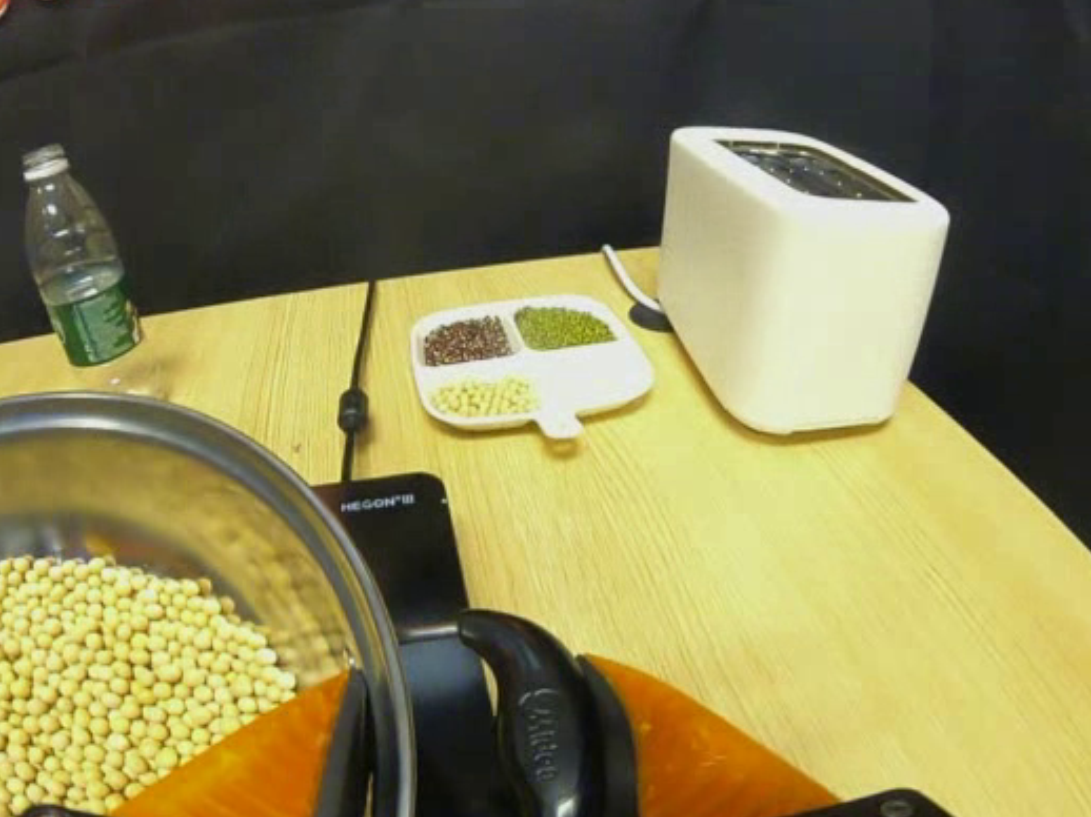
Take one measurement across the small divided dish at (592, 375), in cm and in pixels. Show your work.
Actual size ≈ 16.2 cm
Edges: (413, 367), (651, 367)
Size in the image = 651 - 413 = 238 px
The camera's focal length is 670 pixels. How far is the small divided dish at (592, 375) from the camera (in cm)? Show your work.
Depth = focal length · actual size / size in the image = 670 · 16.2 / 238 = 45.6 cm
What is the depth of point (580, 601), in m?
0.290
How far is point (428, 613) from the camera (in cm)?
23.7
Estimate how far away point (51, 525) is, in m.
0.229
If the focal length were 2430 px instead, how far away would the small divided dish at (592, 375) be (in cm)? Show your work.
Depth = focal length · actual size / size in the image = 2430 · 16.2 / 238 = 165.4 cm
